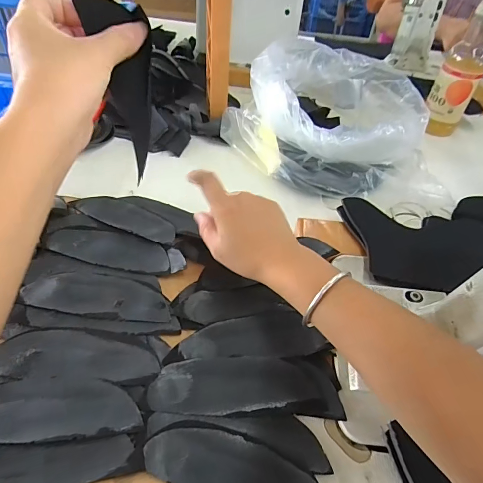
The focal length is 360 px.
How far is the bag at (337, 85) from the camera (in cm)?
52.6
